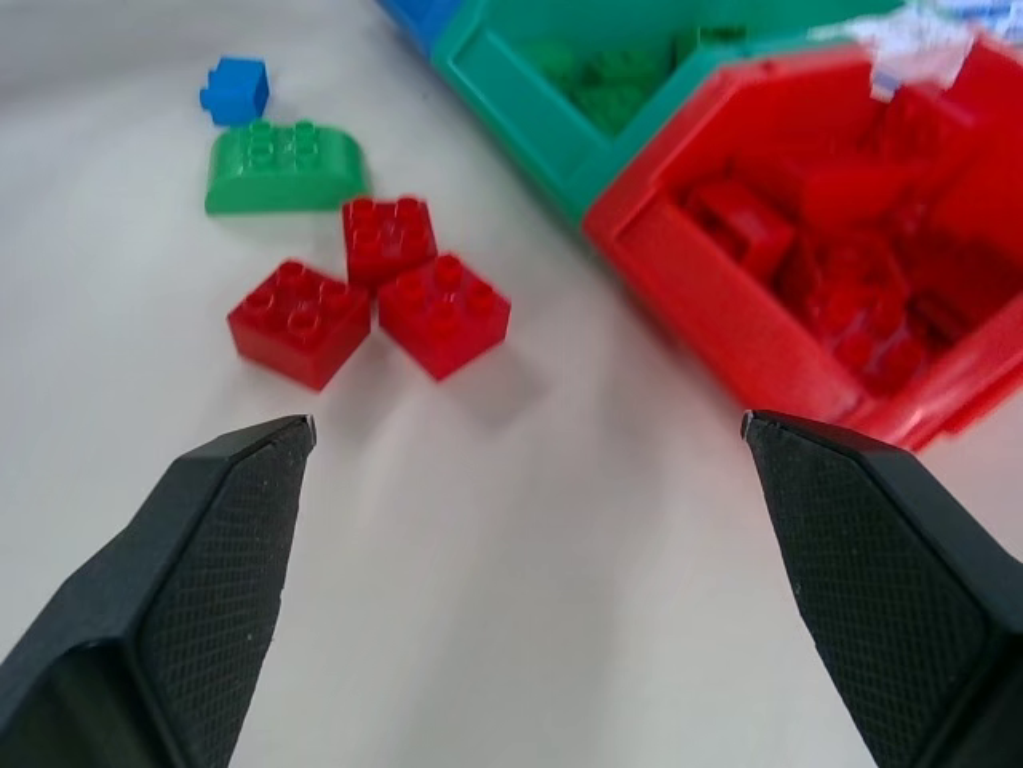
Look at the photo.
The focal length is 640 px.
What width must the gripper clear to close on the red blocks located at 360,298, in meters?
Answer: 0.04 m.
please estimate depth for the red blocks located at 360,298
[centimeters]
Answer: 20 cm.
